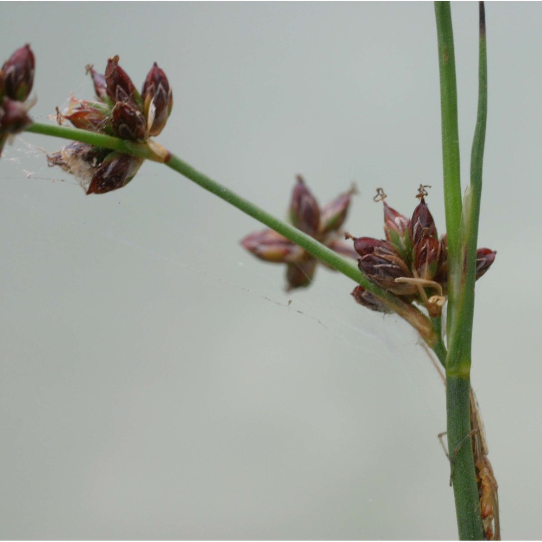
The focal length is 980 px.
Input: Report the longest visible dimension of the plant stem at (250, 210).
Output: 0.020 m
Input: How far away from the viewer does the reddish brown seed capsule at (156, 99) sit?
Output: 0.047 m
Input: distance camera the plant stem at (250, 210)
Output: 0.044 m
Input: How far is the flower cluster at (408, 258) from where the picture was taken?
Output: 0.046 m
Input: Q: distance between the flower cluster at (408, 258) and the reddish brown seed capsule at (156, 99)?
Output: 0.014 m
